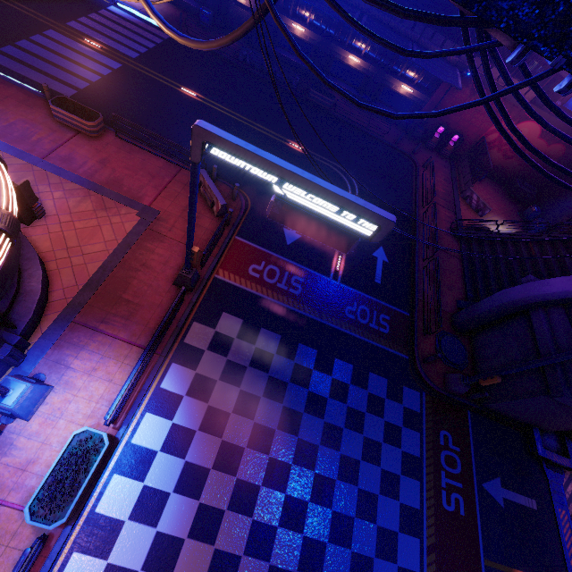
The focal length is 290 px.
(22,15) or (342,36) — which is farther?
(342,36)

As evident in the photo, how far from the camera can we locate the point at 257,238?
15.1 metres

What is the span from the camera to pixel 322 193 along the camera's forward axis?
6938 mm

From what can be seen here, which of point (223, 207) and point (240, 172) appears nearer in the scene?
point (223, 207)

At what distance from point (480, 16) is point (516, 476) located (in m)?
17.4

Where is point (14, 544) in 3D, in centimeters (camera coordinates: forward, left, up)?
(734, 696, -664)

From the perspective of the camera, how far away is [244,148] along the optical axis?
6.55 meters

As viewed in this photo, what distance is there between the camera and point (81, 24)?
19.1 metres

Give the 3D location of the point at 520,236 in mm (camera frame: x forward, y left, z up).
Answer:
(19594, -16073, 3398)

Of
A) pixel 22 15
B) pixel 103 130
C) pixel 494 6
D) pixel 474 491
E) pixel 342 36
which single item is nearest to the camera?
pixel 494 6

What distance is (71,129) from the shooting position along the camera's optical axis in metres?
14.4

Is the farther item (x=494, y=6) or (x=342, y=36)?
(x=342, y=36)

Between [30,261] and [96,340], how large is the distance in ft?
11.8

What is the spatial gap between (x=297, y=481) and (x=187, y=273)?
347 inches

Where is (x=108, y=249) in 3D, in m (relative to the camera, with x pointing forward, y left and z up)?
(11.94, 7.40, 1.51)

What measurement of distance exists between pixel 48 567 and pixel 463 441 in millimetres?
15405

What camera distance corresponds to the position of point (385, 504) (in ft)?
35.5

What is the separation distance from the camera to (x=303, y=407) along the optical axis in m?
11.6

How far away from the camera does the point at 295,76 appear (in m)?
23.3

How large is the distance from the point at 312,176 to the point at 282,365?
804 cm

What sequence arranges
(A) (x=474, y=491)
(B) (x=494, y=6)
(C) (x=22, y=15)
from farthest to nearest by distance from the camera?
1. (C) (x=22, y=15)
2. (A) (x=474, y=491)
3. (B) (x=494, y=6)

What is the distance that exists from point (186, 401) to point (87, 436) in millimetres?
2982

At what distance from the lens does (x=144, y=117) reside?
16.7 m
